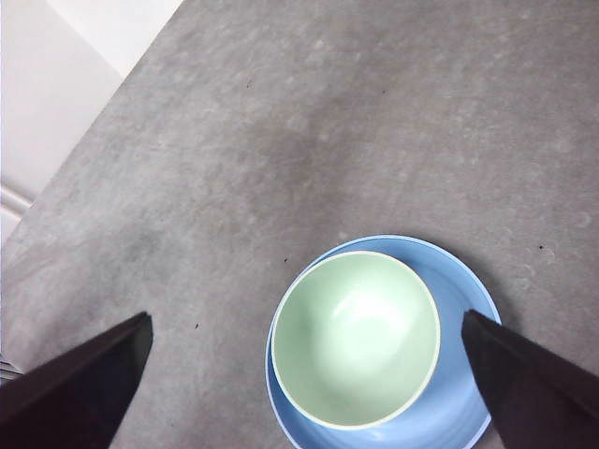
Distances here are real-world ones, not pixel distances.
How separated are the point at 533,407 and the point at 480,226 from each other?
313 millimetres

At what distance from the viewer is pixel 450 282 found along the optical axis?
1.174ft

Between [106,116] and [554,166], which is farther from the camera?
[106,116]

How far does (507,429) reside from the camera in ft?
0.328

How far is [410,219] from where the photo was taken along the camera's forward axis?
1.365 ft

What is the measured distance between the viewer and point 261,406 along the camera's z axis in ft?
1.271

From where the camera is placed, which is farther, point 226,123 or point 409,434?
point 226,123

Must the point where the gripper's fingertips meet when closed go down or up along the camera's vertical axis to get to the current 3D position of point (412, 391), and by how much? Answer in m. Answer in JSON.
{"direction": "down", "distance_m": 0.091}

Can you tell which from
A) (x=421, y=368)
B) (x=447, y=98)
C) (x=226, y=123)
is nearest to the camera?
(x=421, y=368)

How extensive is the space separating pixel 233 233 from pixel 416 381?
0.280 metres

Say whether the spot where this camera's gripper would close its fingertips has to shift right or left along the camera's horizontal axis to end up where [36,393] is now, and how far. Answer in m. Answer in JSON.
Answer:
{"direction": "left", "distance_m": 0.051}

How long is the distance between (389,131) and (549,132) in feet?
0.521

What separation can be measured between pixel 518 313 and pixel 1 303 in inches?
27.67

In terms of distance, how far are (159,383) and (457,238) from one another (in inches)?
13.17

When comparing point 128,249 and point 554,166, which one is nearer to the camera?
point 554,166

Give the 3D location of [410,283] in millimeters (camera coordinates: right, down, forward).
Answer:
(83, 49, 338)

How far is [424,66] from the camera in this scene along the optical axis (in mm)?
506

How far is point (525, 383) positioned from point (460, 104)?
41.7 cm

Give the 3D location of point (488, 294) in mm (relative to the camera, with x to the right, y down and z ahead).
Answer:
(138, 54, 323)

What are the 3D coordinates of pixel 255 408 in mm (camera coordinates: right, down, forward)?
(-47, 170, 388)

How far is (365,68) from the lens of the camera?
551mm

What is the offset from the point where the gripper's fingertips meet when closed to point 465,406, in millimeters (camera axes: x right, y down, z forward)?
(116, 106, 190)

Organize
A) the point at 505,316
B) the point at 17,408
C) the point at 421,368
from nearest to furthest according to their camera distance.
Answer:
the point at 17,408 < the point at 421,368 < the point at 505,316

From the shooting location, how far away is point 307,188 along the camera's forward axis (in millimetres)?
492

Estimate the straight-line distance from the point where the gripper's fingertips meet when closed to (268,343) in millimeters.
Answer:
272

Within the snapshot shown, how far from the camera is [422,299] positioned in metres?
0.331

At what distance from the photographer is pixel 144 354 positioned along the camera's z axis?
0.119 m
